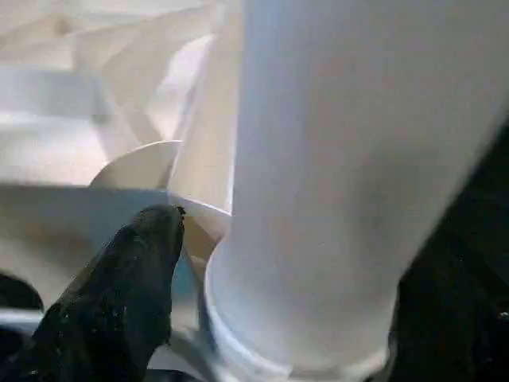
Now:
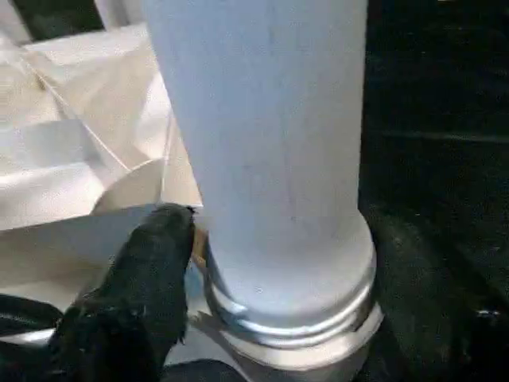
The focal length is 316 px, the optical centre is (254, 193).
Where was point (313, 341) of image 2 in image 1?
out of view
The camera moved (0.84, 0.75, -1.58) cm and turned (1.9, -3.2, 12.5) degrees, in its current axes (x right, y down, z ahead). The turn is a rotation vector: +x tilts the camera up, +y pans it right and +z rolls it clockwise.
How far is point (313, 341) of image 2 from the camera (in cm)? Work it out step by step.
In image 1: out of view, so can't triangulate
Estimated depth ≈ 8.0 cm
